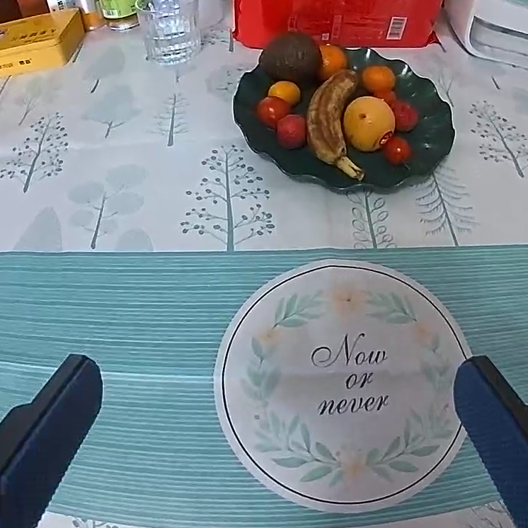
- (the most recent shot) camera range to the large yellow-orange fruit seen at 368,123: 40.2cm.
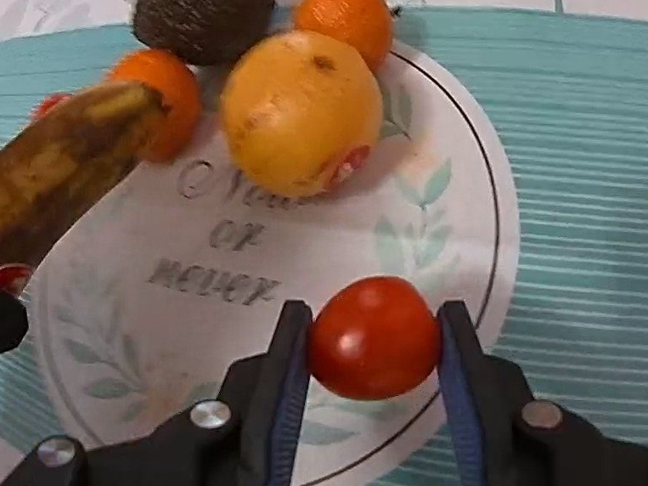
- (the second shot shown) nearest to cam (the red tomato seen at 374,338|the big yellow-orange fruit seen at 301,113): The red tomato.
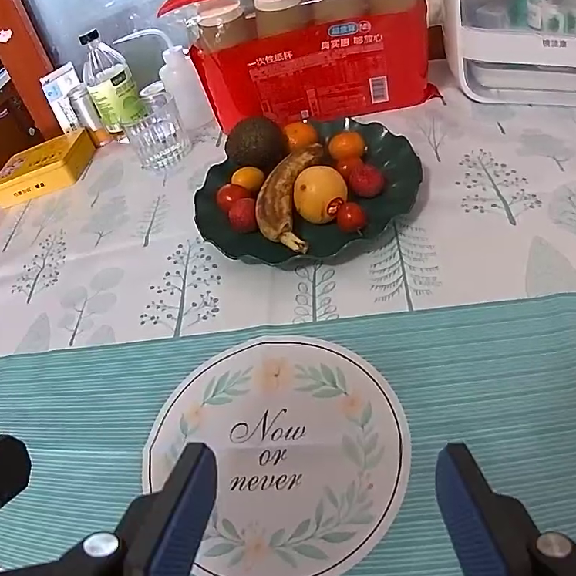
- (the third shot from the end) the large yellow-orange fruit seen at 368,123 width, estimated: 5.1cm.
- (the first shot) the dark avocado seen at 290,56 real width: 6.7cm.
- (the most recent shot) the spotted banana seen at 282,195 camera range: 44.4cm.
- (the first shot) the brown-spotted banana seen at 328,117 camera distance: 41.7cm.
